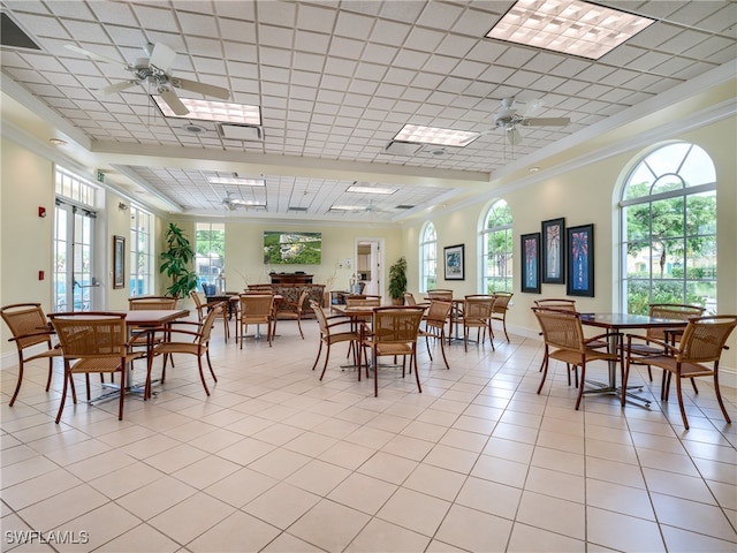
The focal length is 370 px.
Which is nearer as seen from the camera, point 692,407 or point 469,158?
point 692,407

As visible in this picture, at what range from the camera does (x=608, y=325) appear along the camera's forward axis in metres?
3.12

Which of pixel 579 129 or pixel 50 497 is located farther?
pixel 579 129

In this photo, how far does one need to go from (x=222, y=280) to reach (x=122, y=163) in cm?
341

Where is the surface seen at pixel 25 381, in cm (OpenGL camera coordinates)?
(-359, -110, -391)

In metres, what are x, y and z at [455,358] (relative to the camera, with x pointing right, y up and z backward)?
(1.19, -1.13, -5.13)

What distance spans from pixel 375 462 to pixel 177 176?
287 inches

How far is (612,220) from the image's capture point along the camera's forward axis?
5285 millimetres

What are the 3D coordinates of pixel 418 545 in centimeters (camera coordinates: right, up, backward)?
(21, -115, -160)

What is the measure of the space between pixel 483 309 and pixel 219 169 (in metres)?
4.97

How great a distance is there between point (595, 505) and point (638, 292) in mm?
4182

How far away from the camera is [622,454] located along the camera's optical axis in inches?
94.6

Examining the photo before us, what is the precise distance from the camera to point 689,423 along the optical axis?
9.46 ft

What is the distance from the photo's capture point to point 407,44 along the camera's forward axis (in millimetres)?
3184

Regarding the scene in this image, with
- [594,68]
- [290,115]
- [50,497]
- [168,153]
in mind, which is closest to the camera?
[50,497]

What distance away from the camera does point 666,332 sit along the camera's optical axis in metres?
3.52

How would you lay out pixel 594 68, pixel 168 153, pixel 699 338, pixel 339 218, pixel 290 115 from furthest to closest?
pixel 339 218 > pixel 168 153 > pixel 290 115 > pixel 594 68 > pixel 699 338

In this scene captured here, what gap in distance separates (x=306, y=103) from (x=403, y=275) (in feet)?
29.6

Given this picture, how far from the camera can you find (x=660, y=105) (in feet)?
13.3

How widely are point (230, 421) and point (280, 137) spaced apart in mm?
3914

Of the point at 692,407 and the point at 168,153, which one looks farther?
the point at 168,153

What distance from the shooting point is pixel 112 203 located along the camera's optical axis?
7.36 meters

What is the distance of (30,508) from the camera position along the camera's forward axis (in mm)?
1838
